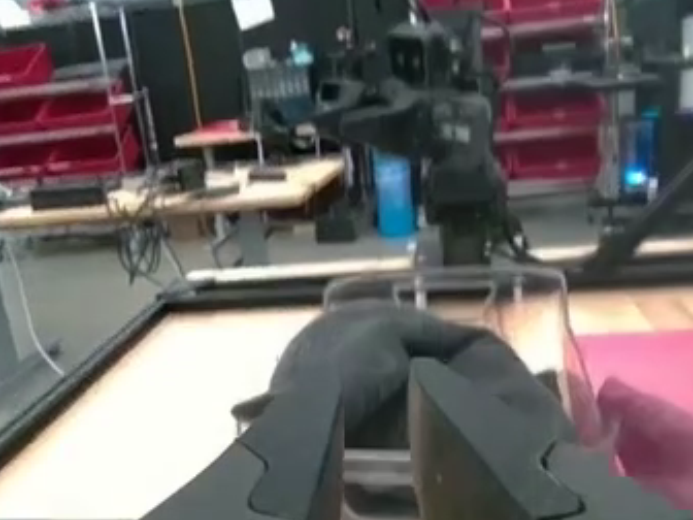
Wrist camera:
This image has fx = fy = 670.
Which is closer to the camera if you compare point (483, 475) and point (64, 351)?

Point (483, 475) is closest.

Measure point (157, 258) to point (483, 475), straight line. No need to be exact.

9 feet or so.

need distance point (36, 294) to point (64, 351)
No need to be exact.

Around 3 feet.

